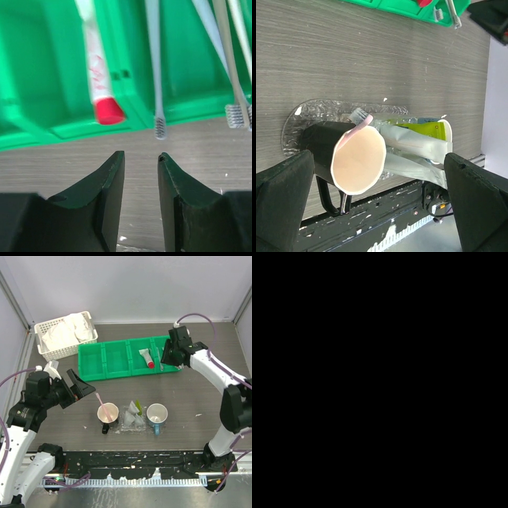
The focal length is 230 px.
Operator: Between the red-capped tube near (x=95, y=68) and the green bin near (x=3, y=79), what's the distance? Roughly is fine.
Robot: Estimated: 90 millimetres.
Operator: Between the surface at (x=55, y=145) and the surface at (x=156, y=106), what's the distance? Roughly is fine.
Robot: Estimated: 178 millimetres.
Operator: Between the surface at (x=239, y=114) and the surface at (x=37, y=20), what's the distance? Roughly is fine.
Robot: Estimated: 245 millimetres.
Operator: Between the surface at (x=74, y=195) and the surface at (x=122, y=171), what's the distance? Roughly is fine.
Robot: Estimated: 59 millimetres.
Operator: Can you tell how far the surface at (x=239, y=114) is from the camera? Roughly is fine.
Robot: The surface at (x=239, y=114) sits about 175 millimetres away.
